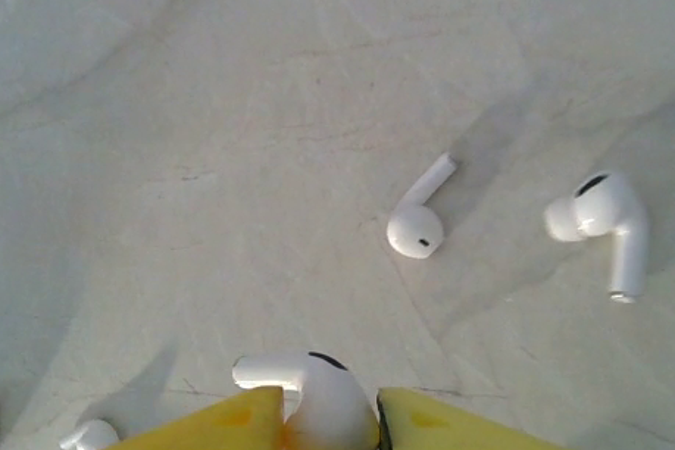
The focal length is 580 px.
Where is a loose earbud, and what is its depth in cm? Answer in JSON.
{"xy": [418, 224], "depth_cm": 16.9}
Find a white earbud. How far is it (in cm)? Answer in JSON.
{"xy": [328, 411], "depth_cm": 8.5}
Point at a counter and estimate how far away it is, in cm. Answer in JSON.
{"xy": [153, 68], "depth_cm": 24.6}
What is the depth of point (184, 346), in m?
0.215
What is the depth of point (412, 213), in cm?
17.0
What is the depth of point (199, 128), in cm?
22.8
